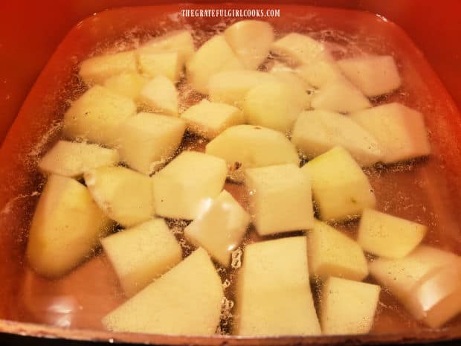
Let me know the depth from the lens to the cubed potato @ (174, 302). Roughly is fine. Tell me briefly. Somewhere near 257 mm.
